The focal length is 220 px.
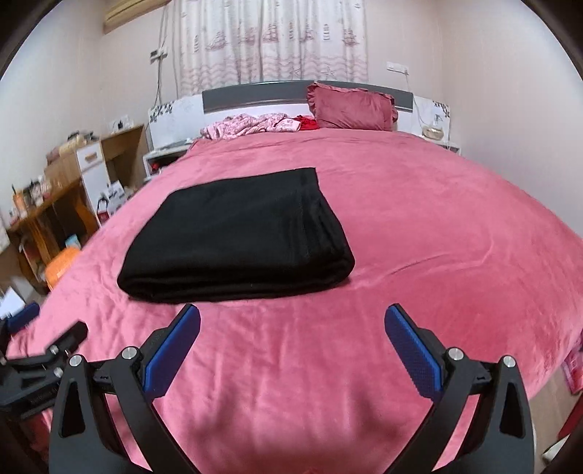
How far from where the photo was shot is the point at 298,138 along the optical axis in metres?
1.05

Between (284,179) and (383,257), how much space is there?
19.3 centimetres

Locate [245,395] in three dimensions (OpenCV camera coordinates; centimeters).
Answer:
(-4.2, 14.2, 17.1)

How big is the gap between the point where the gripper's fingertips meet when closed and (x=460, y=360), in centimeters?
9.6

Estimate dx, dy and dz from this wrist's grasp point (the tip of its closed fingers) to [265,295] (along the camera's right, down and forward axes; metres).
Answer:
(-0.032, 0.026, 0.135)

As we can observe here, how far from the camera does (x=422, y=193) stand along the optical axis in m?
0.46

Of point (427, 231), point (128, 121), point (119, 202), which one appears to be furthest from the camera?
point (128, 121)

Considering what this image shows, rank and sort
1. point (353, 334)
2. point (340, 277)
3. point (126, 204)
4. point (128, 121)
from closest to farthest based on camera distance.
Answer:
point (353, 334), point (340, 277), point (126, 204), point (128, 121)

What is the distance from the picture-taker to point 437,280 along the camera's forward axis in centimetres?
24.6

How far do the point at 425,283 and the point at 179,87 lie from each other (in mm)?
2098

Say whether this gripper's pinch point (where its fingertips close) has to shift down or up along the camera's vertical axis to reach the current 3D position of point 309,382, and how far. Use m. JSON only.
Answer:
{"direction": "down", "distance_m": 0.093}

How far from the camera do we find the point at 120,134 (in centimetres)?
131.5

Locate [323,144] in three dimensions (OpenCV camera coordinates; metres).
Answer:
(0.142, -0.436, 0.911)

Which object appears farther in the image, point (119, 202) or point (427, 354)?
point (119, 202)

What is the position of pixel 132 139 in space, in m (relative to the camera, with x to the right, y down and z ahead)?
(-1.502, -0.992, 1.556)

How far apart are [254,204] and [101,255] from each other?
0.35m

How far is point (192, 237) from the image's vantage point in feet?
0.87

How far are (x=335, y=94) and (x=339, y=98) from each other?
0.129 ft

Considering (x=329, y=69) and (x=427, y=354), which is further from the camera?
(x=329, y=69)

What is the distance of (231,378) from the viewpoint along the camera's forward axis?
7.29 inches

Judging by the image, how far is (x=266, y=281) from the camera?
251mm

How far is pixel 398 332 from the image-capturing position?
0.09 metres

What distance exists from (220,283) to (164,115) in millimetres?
1919

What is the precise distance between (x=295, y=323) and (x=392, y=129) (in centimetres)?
190.6

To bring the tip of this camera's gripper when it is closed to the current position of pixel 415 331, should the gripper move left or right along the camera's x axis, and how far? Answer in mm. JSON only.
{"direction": "right", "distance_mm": 51}

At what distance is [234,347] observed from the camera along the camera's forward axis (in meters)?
0.21

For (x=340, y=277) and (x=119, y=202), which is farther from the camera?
(x=119, y=202)
